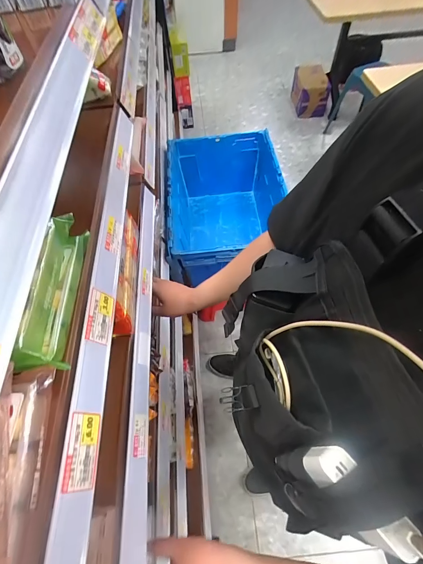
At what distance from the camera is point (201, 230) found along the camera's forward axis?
54.22 inches

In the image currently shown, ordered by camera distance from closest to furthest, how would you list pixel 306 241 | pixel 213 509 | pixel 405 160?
pixel 405 160 < pixel 306 241 < pixel 213 509

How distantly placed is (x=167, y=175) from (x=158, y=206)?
18.8 cm

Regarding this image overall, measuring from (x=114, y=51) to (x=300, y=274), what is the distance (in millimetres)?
823

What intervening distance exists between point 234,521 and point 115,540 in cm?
104.1

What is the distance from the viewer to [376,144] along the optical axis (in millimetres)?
256

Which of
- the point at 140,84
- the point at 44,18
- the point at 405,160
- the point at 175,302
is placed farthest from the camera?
the point at 140,84

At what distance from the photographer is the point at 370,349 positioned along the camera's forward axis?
0.767ft

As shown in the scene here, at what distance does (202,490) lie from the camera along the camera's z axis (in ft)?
3.791

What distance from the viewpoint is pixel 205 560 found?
0.421 m

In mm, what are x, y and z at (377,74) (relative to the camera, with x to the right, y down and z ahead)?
(853, -1070, 1533)

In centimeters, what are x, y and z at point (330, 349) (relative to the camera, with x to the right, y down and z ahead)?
(10.6, 6.0, 26.5)

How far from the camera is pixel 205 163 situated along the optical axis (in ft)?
4.485

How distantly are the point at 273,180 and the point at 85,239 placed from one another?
35.53 inches

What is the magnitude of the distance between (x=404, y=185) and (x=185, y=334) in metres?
1.249

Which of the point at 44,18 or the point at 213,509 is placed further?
the point at 213,509

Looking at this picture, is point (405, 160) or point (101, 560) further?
point (101, 560)

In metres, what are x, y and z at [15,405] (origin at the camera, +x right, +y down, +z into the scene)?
(-0.180, 0.114, 0.273)

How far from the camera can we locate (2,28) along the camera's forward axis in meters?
0.305

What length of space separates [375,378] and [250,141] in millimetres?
1246

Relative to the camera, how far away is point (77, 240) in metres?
0.377

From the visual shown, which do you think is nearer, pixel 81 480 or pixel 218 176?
pixel 81 480

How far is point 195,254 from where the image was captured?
95.2 centimetres
